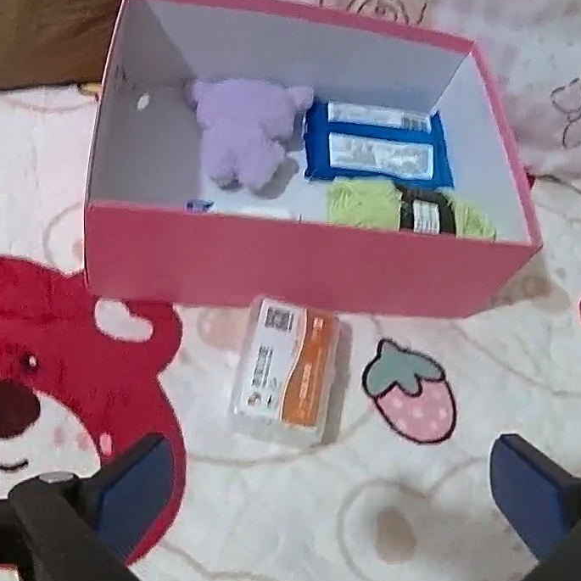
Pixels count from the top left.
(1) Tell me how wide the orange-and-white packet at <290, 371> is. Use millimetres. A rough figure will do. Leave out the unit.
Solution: 59
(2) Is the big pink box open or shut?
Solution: The big pink box is open.
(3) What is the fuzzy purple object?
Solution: A plush toy
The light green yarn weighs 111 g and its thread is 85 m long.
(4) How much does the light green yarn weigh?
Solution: 111 g
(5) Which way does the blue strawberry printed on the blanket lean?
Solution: The strawberry is pink, not blue
